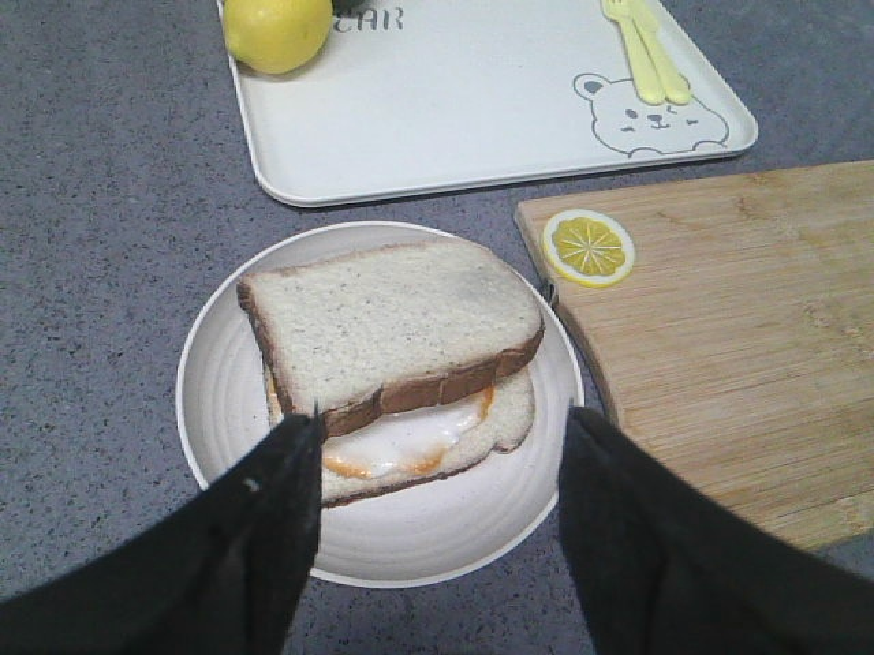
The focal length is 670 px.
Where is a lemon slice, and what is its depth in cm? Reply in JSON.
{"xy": [587, 246], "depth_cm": 41.0}
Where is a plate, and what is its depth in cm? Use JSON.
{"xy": [429, 532], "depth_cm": 31.3}
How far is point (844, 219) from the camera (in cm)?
46.4
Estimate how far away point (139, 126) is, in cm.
43.8
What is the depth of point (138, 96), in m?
0.453
